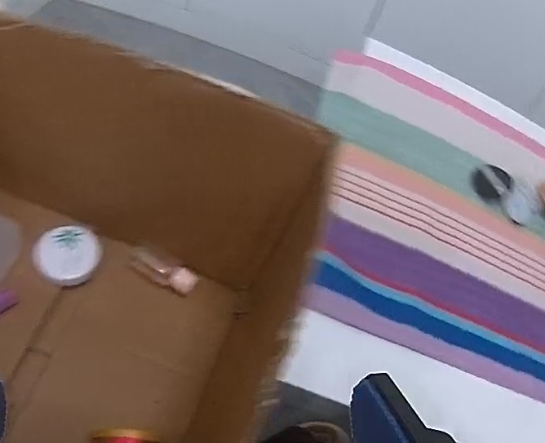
Can you measure point column 471, row 72 to point column 187, row 219?
[A] 1030 millimeters
[B] 565 millimeters
A
Estimate how far from the lens point column 119, row 253 is.
[A] 959 millimeters
[B] 459 millimeters
B
I'm checking: point column 187, row 219 further than 200 millimeters from the camera?
[A] No
[B] Yes
B
Camera distance of point column 367, row 438?
[A] 166 millimeters
[B] 108 millimeters
B
Determine the distance from point column 367, row 438 to point column 476, row 258.
[A] 1167 millimeters
[B] 478 millimeters
[C] 1822 millimeters
[D] 747 millimeters
B
What depth does the camera see point column 476, row 258 at?
[A] 537 millimeters
[B] 1122 millimeters
A
